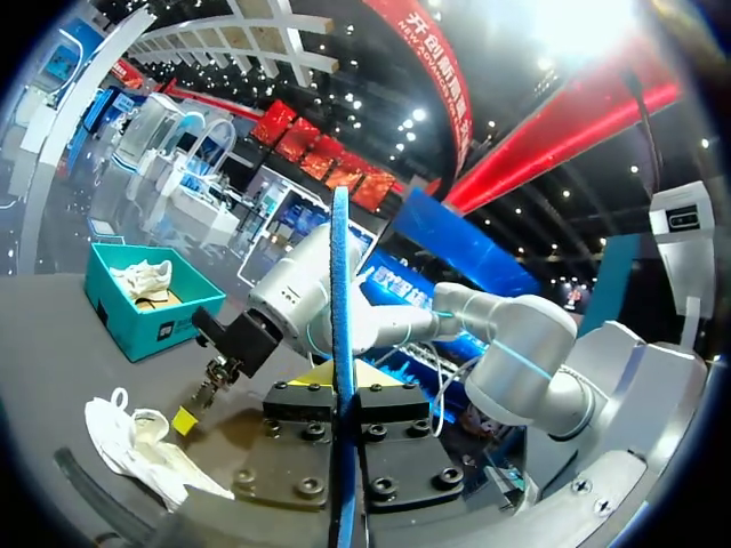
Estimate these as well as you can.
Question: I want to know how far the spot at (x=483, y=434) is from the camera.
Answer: Close to 243.7 cm.

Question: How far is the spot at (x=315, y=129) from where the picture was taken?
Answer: Depth: 536.9 cm.

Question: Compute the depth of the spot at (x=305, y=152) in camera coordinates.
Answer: That's 545.1 cm.

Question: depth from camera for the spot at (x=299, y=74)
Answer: The depth is 362.6 cm.

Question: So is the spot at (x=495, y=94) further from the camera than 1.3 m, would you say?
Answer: yes

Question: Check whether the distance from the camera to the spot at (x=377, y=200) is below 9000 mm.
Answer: yes

